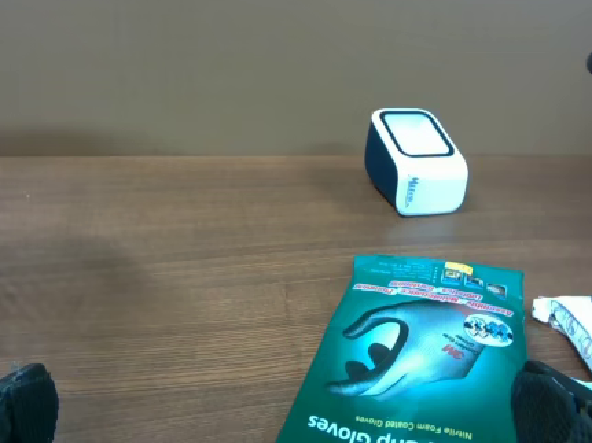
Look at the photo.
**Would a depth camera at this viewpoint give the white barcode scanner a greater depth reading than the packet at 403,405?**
Yes.

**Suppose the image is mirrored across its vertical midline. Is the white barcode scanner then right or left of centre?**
Left.

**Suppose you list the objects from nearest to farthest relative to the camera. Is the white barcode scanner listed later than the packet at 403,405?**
Yes.

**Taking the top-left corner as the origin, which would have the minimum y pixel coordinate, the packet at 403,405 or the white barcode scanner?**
The white barcode scanner.

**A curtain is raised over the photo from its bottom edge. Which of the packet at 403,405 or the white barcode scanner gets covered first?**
The packet.

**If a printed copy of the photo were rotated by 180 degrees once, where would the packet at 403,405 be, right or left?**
Left.

